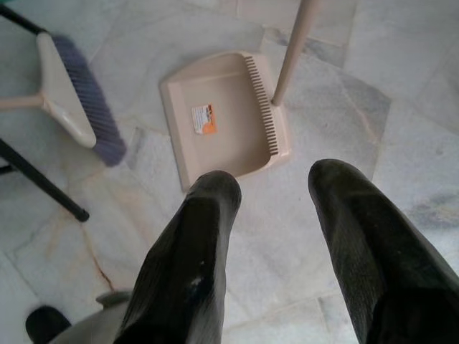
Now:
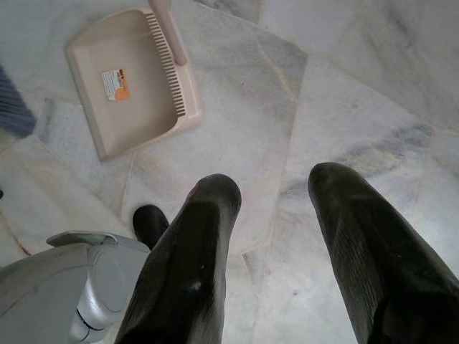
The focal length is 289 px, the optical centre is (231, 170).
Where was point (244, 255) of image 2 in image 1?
[320, 299]
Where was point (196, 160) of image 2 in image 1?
[275, 197]
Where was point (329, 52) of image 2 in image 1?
[413, 98]
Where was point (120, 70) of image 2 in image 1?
[209, 106]
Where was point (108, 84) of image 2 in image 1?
[198, 119]
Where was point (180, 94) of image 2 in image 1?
[274, 133]
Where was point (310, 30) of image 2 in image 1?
[394, 76]
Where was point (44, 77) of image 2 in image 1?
[138, 108]
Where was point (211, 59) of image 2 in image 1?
[295, 100]
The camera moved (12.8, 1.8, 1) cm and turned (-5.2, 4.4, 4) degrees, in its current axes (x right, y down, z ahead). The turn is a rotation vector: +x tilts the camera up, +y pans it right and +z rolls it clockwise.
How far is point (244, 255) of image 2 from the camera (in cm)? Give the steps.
Match in image 1: (320, 299)
Lens distortion: small
With the camera's turn undone = (320, 299) rotated by (5.2, -4.4, -4) degrees = (301, 261)
Shift in x = 301 − 244 = 57 px
Pixels from centre = 301 − 231 = 70 px
Depth = (focal length × move right − pixels from centre × move ahead) ÷ shift = (289 × 12.8 − 70 × 1) ÷ 57 = (3699.2 − 70) ÷ 57 = 3629.2 ÷ 57 = 63.7 cm
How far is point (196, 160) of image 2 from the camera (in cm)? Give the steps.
Match in image 1: (275, 197)
Lens distortion: small
With the camera's turn undone = (275, 197) rotated by (5.2, -4.4, -4) degrees = (253, 168)
Shift in x = 253 − 196 = 57 px
Pixels from centre = 253 − 231 = 22 px
Depth = (focal length × move right − pixels from centre × move ahead) ÷ shift = (289 × 12.8 − 22 × 1) ÷ 57 = (3699.2 − 22) ÷ 57 = 3677.2 ÷ 57 = 64.5 cm
